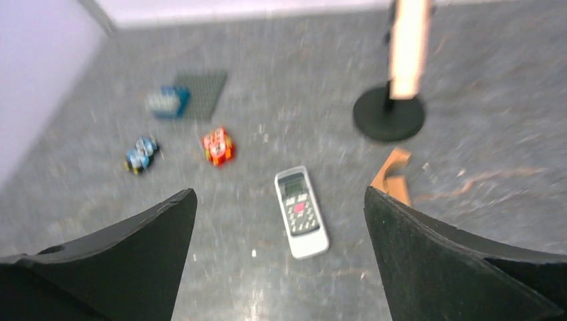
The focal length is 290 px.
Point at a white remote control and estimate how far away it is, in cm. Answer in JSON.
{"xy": [307, 237], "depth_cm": 41.4}
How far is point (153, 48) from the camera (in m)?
0.765
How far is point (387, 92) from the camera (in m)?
0.442
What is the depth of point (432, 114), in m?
0.470
